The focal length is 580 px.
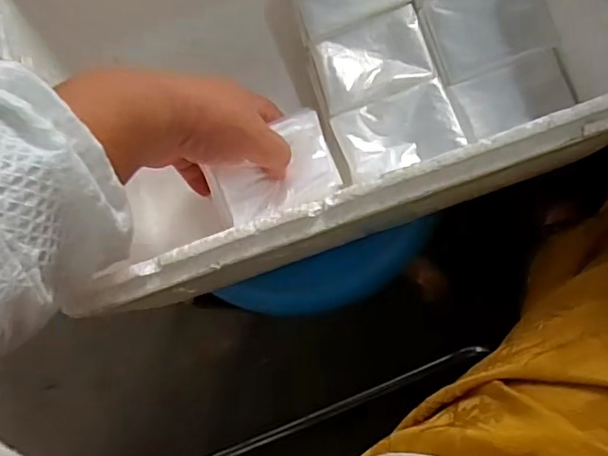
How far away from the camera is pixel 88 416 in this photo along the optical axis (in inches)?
39.42

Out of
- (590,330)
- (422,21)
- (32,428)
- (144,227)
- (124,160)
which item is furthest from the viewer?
(32,428)

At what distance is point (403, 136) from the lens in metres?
0.43

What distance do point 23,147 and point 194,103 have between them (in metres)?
0.11

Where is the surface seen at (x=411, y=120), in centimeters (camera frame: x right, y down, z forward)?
(8.2, -8.2, 42.8)

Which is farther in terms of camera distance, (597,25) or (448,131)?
(448,131)

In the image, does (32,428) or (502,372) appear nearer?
(502,372)

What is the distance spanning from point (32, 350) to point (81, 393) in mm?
108

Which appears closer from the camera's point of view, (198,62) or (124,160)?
(124,160)

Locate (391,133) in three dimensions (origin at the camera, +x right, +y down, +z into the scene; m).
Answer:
(0.067, -0.072, 0.432)

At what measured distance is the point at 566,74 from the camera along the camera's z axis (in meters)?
0.43

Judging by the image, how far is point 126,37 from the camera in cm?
50.6

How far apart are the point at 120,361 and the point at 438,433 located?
738 mm

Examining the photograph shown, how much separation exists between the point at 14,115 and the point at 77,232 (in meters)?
0.06

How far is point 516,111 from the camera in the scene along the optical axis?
431 millimetres

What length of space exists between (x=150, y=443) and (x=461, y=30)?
85.9cm

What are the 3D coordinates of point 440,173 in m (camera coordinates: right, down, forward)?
(0.084, -0.034, 0.346)

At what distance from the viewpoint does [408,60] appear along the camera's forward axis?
1.444 feet

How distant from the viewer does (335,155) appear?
44.8cm

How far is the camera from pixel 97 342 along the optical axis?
994 mm

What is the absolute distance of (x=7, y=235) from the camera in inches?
10.07

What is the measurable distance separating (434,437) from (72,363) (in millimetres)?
768

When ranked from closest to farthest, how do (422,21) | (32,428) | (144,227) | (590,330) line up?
(590,330) < (422,21) < (144,227) < (32,428)
